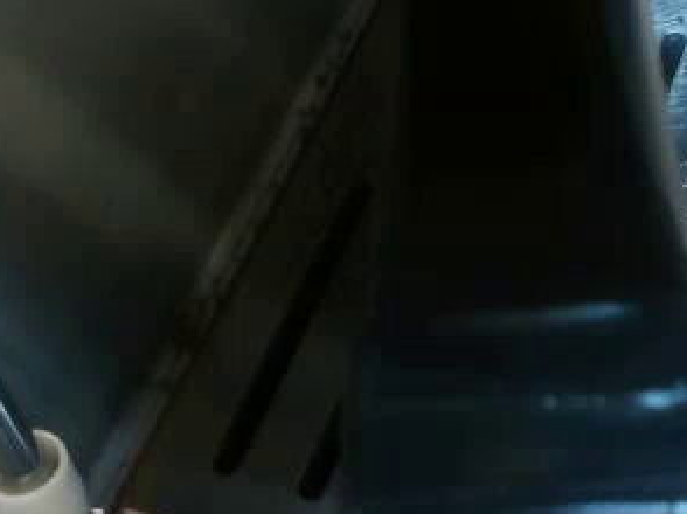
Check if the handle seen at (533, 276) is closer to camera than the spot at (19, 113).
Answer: yes
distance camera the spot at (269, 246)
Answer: The distance from the camera to the spot at (269, 246) is 27.4 centimetres.
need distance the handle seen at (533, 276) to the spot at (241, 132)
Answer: The Euclidean distance from the handle seen at (533, 276) to the spot at (241, 132) measures 18.2 centimetres.
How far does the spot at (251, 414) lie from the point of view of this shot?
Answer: The z-distance from the camera to the spot at (251, 414) is 25.4 centimetres.
